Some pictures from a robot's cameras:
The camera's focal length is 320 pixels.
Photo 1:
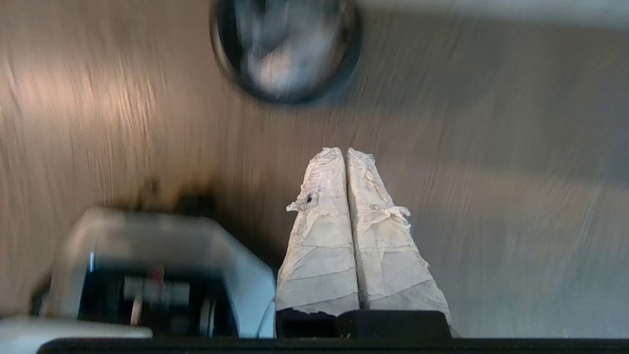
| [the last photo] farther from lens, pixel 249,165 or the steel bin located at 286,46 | Pixel 249,165. |
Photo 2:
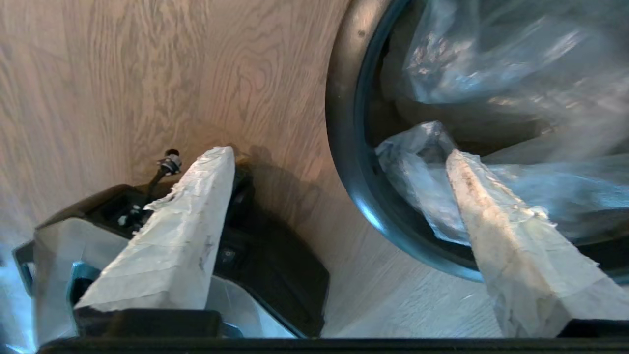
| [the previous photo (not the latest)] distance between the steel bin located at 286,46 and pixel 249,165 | 41 centimetres. |
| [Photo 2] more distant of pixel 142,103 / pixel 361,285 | Pixel 361,285. |
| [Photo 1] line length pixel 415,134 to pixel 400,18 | 28 centimetres. |
